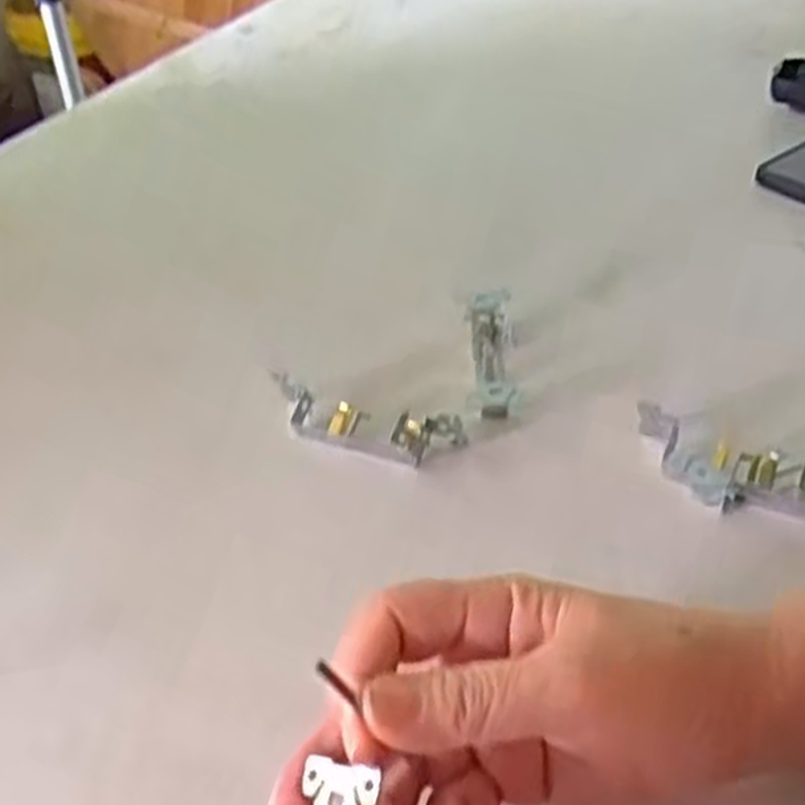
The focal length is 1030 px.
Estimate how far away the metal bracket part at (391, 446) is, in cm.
52.5
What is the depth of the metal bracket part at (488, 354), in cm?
55.7
